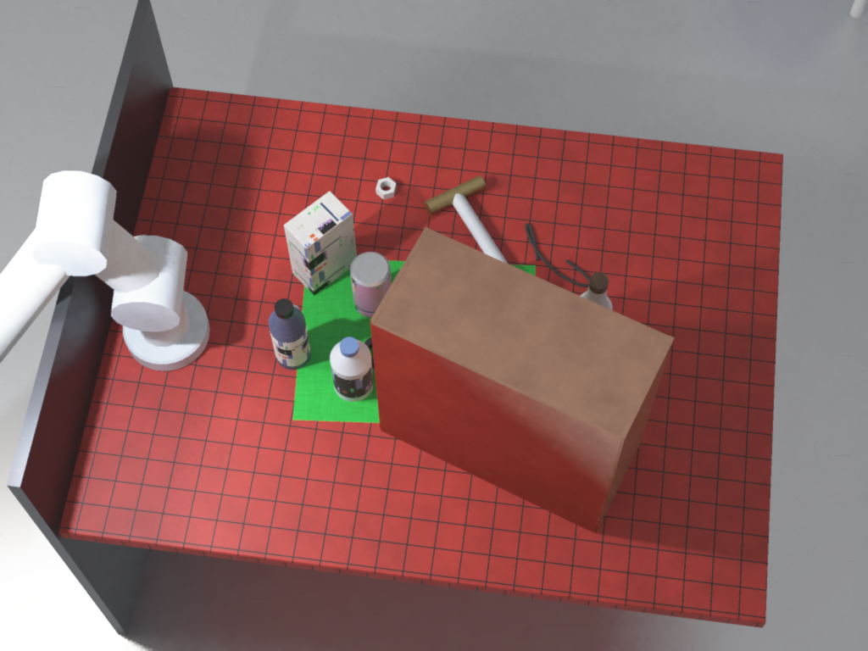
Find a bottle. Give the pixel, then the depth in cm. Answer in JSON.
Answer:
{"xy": [352, 370], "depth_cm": 241.5}

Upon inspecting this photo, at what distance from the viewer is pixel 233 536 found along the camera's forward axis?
7.914 feet

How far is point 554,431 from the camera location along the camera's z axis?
213.9cm

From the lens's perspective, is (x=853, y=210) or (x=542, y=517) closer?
(x=542, y=517)

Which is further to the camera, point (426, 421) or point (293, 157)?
point (293, 157)

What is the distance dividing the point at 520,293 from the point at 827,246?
1408mm

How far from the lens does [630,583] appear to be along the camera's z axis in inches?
93.59

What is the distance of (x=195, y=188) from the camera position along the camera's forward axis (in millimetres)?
2695

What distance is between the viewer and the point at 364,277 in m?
2.48

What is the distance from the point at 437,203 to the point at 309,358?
0.36 metres

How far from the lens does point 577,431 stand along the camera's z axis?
2.10 m

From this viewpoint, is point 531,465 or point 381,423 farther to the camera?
point 381,423

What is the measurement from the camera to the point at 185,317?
2501 millimetres

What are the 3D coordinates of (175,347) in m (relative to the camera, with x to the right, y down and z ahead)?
(-0.429, 0.036, 2.520)

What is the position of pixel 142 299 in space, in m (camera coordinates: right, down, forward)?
(-0.449, -0.040, 2.335)

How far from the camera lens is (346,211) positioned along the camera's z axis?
8.132 feet

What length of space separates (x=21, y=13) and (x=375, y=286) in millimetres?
1605

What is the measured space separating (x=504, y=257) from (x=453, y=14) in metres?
1.17
